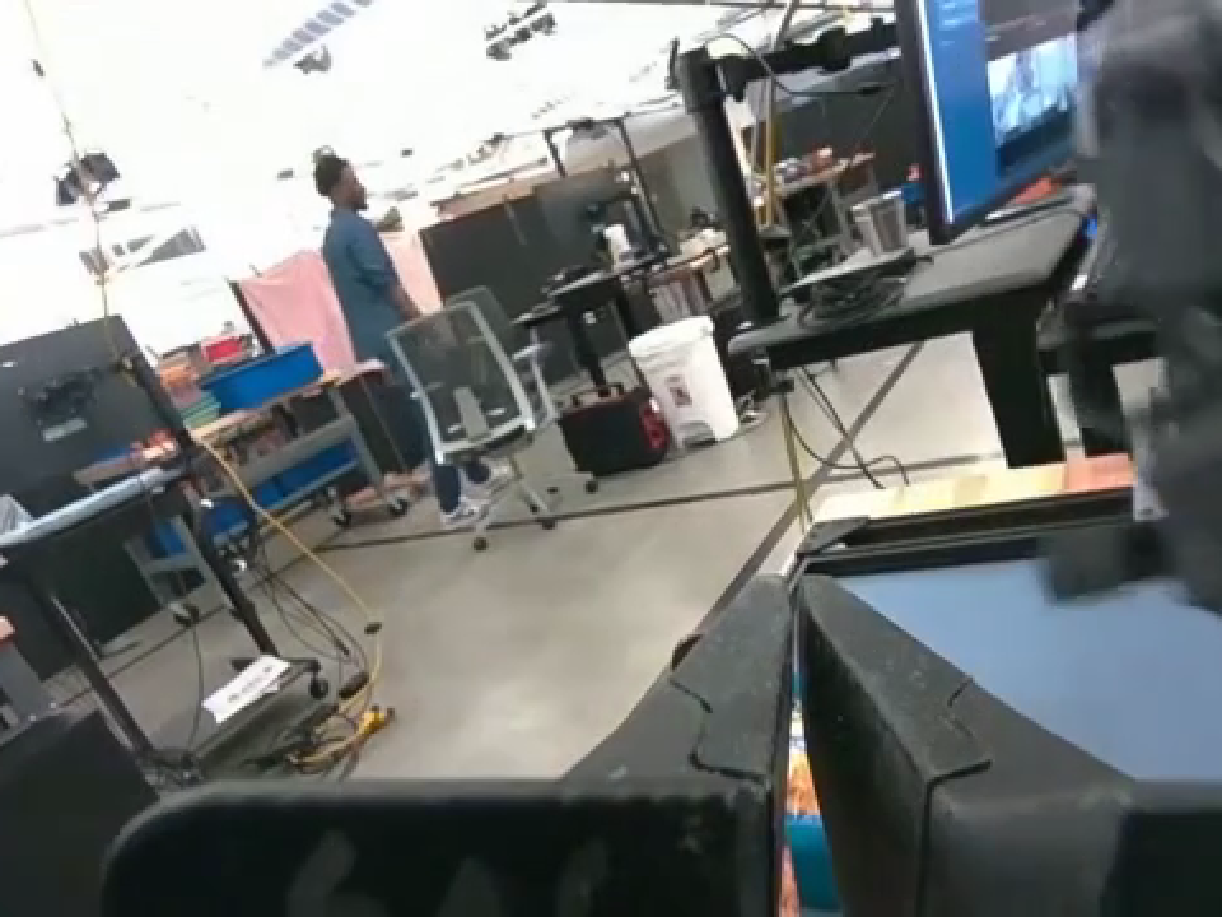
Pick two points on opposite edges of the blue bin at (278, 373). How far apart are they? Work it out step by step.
Real size ≈ 56.0 cm
Edges: (218, 397), (316, 361)
Size in the image = √((316 - 218)² + (397 - 361)²) = 104 px
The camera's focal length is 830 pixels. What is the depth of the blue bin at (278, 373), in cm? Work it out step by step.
Distance = focal length × real size / size in the image = 830 × 56.0 / 104 = 446.9 cm
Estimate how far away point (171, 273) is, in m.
4.828
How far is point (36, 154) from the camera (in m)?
4.410
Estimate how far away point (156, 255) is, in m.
4.768
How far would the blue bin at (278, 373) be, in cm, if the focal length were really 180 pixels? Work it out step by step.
Distance = focal length × real size / size in the image = 180 × 56.0 / 104 = 96.9 cm
